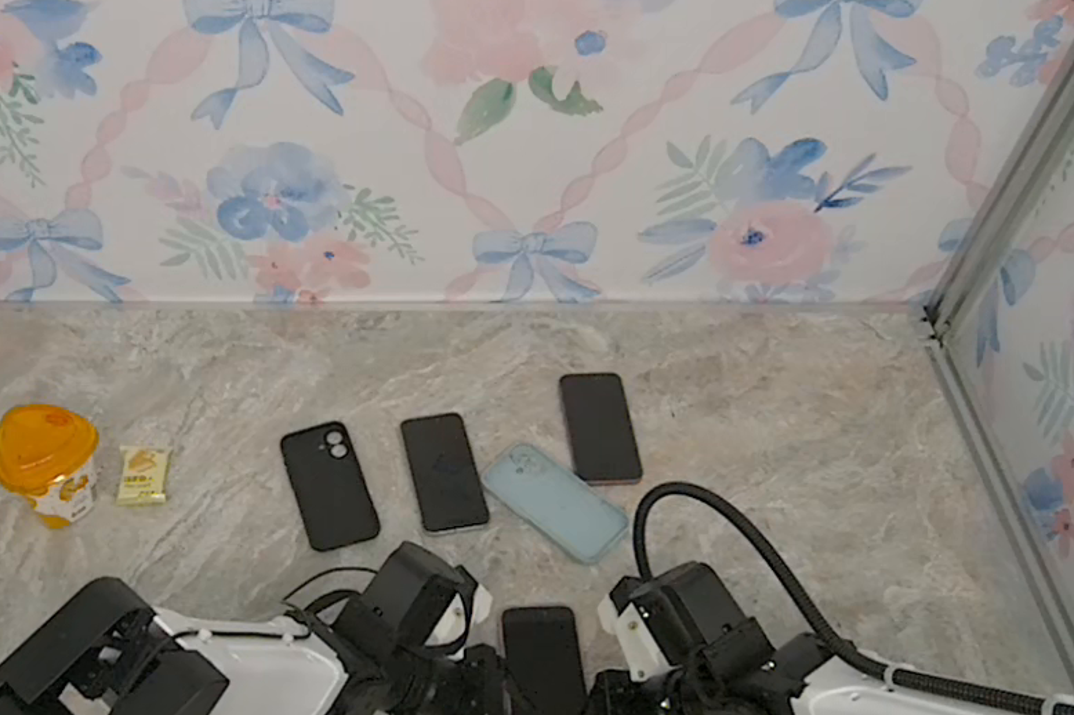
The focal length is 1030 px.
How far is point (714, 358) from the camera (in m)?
1.193
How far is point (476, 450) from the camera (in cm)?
110.2
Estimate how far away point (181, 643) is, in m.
0.538
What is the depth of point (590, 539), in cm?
103.2
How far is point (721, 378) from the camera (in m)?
1.174
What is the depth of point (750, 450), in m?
1.109
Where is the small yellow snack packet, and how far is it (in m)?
(144, 469), 1.069 m
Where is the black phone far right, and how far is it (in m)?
(603, 449), 1.097 m
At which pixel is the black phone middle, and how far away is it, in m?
(447, 483), 1.091 m
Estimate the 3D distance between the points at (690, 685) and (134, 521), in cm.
57.0
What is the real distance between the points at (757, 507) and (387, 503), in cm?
38.2
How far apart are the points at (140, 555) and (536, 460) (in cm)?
41.9
